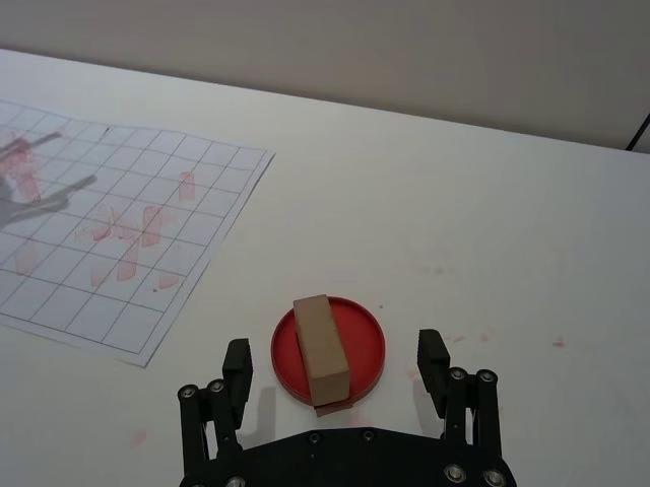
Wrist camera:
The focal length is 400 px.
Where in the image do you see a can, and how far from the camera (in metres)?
I don't see any can in this image.

